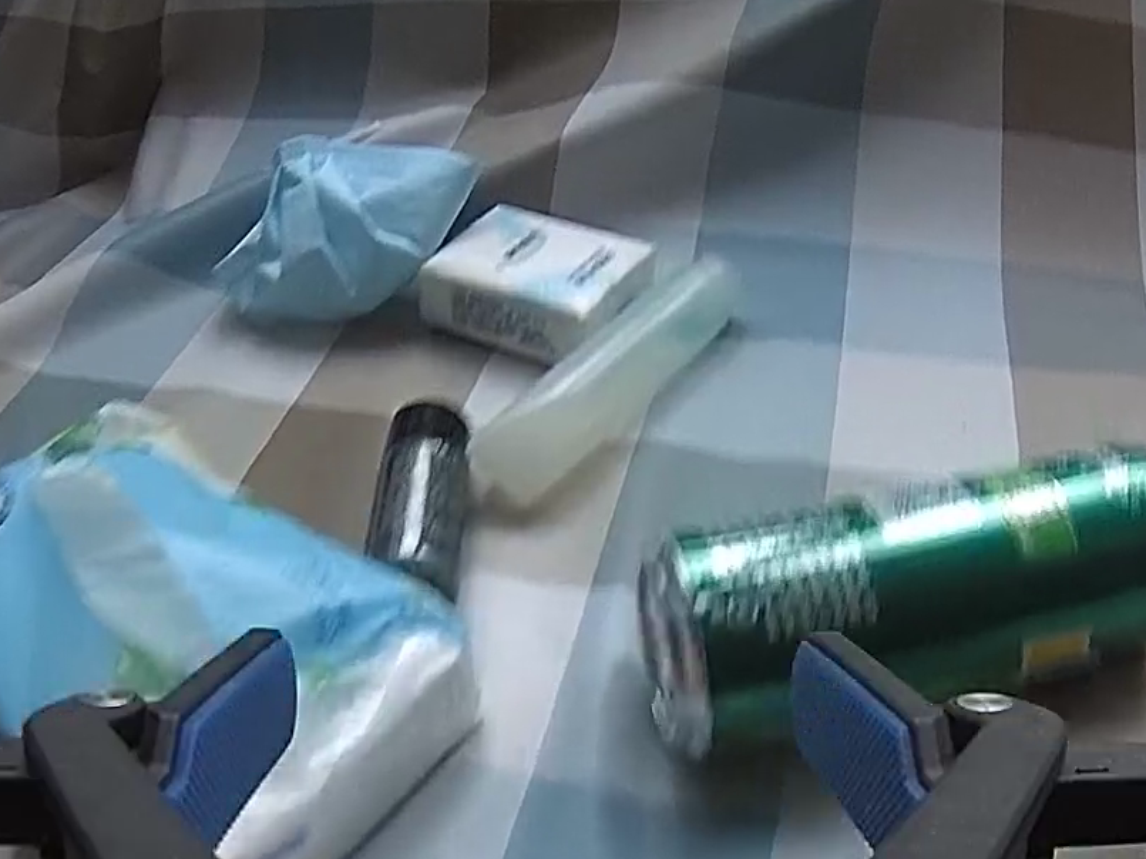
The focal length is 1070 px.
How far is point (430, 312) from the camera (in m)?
0.40
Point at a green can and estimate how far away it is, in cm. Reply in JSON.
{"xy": [920, 591], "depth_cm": 22.5}
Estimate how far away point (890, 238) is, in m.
0.41
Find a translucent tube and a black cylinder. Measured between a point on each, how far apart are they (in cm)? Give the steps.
Translucent tube: at (607, 375), depth ≈ 34.3 cm
Black cylinder: at (422, 492), depth ≈ 29.9 cm
Difference in the image plane ≈ 6.4 cm
Depth difference = 34.3 - 29.9 = 4.4 cm
Distance = √(difference in the image plane² + depth difference²) = √(6.4² + 4.4²) = 7.8 cm
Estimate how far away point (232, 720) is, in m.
0.12
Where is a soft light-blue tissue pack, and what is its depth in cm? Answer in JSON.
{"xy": [181, 591], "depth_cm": 22.8}
